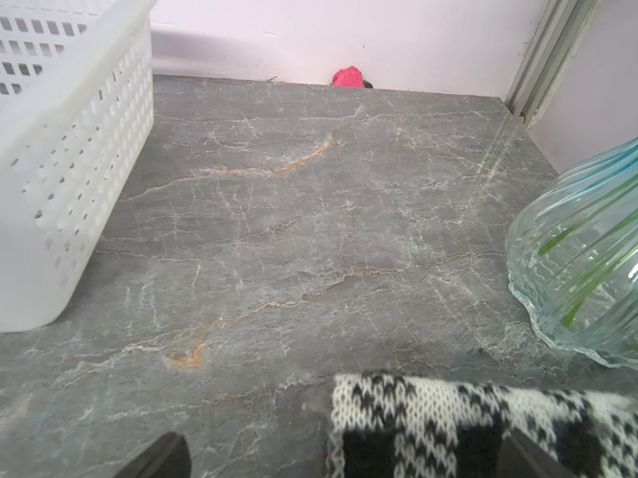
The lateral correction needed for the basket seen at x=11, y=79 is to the left.
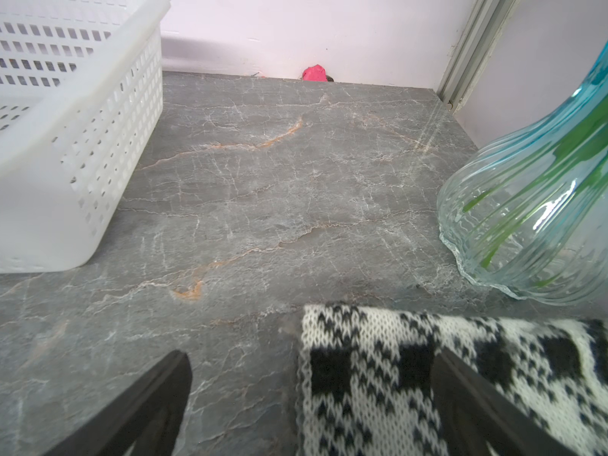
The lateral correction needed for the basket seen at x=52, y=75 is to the left.
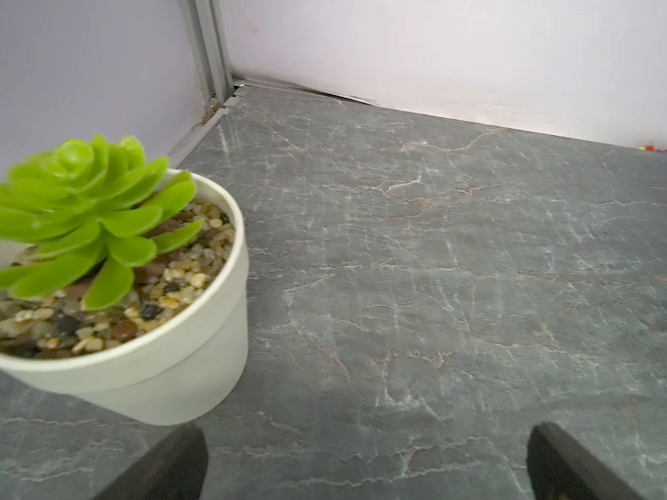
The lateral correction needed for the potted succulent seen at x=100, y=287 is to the left.
